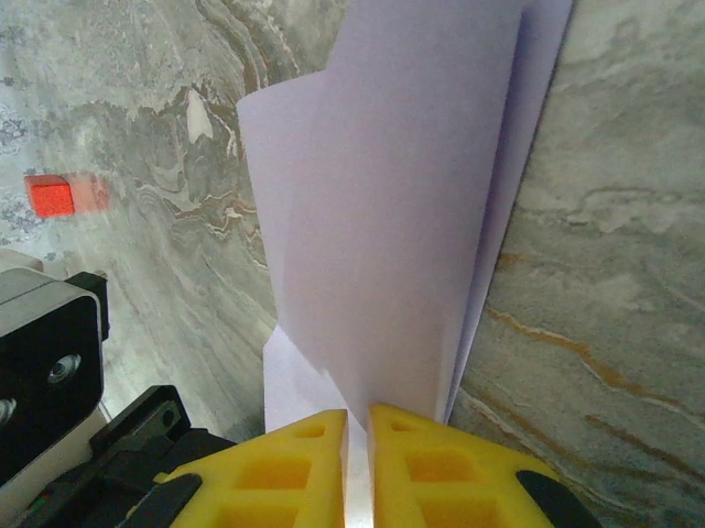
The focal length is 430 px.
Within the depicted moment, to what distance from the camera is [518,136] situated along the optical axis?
63 millimetres

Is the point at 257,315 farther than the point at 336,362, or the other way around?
the point at 257,315

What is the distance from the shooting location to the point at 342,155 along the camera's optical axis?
8.3cm

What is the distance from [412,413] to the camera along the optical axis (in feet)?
0.285

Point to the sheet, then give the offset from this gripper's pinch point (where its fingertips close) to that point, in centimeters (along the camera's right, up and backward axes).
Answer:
[384,198], offset (0.4, 4.7, 1.7)

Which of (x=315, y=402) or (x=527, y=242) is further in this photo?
(x=315, y=402)

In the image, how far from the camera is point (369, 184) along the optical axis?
0.257ft

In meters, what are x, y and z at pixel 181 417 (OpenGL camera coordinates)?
(-0.071, -0.063, -0.175)

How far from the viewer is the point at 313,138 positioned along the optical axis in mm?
89

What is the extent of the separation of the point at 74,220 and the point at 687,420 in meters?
0.507

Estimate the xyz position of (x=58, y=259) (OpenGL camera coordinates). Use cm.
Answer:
(-41.5, 0.8, -60.0)

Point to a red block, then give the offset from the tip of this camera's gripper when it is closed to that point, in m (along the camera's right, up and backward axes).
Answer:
[49,196], offset (-0.285, 0.099, -0.304)

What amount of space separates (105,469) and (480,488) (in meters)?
0.121

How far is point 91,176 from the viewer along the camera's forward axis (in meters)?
0.317

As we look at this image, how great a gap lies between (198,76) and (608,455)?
0.150 meters

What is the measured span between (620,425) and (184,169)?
16.3 cm

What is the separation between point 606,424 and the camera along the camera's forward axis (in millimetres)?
62

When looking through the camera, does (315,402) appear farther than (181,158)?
No

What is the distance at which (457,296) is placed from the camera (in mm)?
72
